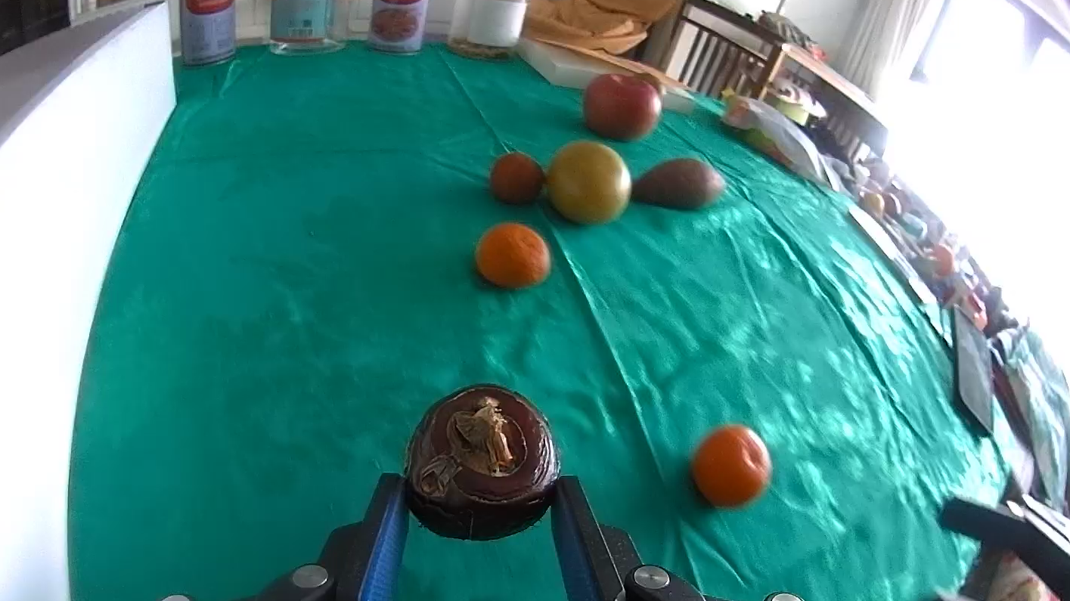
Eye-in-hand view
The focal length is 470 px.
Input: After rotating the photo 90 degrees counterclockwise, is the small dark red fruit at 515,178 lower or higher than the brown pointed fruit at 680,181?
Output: lower
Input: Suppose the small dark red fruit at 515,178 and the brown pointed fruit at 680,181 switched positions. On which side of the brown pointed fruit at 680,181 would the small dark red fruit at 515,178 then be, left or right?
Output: right
